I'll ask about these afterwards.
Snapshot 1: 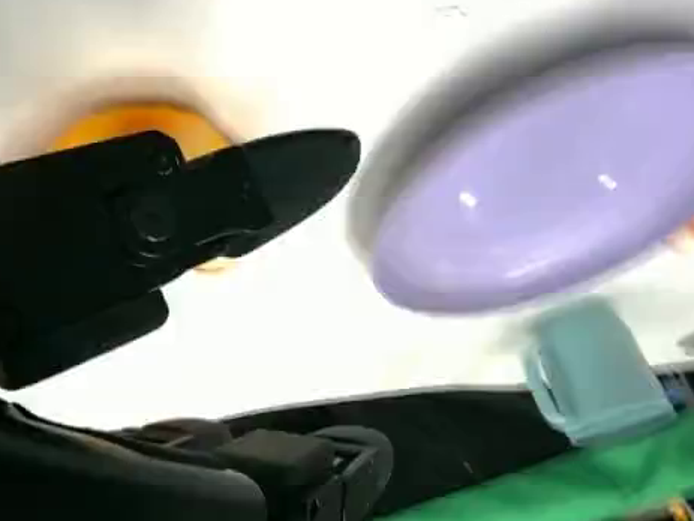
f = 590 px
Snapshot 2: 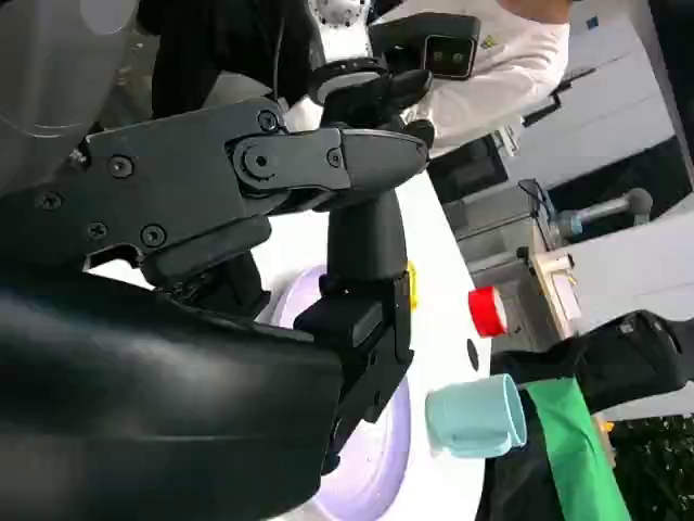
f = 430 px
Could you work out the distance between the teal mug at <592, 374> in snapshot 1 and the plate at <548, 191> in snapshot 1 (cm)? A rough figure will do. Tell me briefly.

20 cm or so.

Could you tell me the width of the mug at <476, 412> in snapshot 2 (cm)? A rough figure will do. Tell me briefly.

11 cm wide.

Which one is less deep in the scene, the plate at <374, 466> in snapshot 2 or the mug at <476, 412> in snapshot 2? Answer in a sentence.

It looks like the plate is nearer.

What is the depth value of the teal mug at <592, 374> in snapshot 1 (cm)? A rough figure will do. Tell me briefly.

Depth: 45 cm.

